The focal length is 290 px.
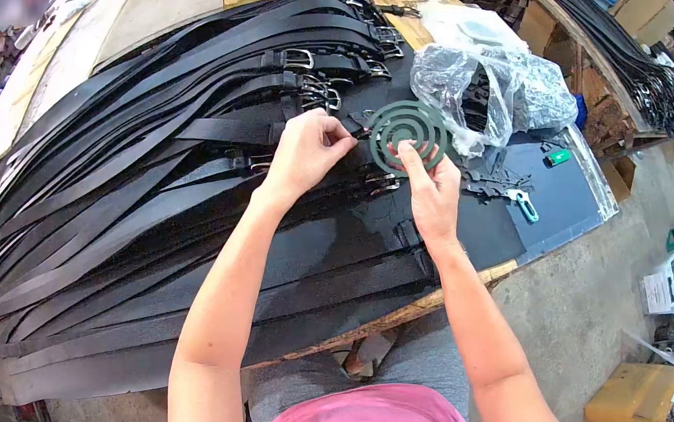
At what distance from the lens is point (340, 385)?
1.320ft

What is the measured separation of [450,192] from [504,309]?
1.11 m

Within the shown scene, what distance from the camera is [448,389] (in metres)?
0.38

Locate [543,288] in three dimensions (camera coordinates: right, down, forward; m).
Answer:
(1.027, 0.365, 1.130)

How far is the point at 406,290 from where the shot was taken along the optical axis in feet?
1.22

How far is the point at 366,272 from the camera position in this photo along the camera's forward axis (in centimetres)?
37.7

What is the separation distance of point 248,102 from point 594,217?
68.1 centimetres

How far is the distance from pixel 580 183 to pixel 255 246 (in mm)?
614

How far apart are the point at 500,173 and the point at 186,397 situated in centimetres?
53.8

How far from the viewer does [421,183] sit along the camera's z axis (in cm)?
28.9

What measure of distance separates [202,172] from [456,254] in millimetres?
372

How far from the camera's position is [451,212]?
11.35 inches

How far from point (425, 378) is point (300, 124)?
1.359ft

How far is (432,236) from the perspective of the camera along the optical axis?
299 mm

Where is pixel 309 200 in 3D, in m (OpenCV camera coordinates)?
(-0.039, -0.015, 0.410)

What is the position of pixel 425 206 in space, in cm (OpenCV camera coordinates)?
(9.2, -0.6, 29.1)

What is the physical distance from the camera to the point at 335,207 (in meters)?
0.41

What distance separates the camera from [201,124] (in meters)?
0.40
